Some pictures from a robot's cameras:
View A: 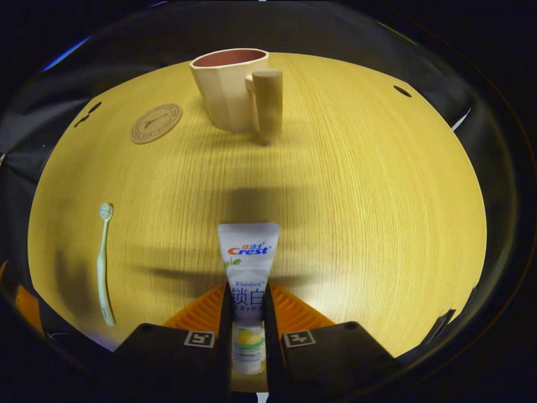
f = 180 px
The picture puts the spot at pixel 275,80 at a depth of 4 inches.
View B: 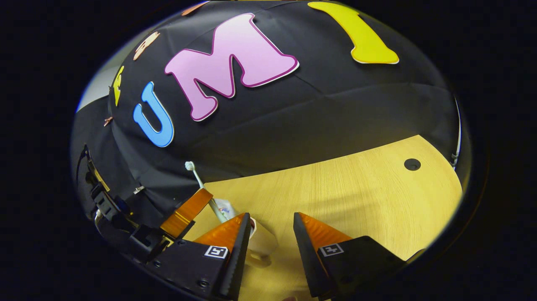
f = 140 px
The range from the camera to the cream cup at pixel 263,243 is 7 inches.
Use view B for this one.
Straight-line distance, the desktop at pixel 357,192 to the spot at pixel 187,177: 32 inches.
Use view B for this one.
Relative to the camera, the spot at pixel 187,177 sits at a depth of 27 inches.
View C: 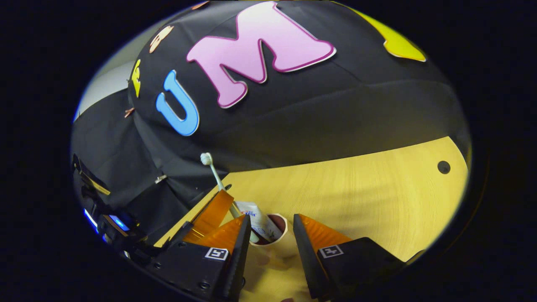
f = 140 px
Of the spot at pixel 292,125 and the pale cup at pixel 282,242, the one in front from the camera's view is the pale cup at pixel 282,242.
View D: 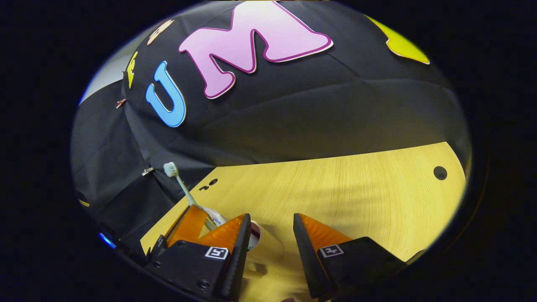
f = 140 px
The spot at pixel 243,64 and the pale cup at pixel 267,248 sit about 16 inches from each other.
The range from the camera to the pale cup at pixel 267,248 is 6 inches.
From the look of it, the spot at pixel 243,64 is 9 inches from the camera.
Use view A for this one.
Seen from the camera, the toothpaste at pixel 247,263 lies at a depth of 5 inches.
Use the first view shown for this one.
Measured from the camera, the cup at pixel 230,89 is 5 inches away.
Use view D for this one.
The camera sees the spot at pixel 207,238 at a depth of 3 inches.
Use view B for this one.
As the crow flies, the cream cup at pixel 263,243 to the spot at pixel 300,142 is 12 inches.
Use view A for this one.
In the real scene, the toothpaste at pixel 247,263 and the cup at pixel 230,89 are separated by 7 inches, point to point.
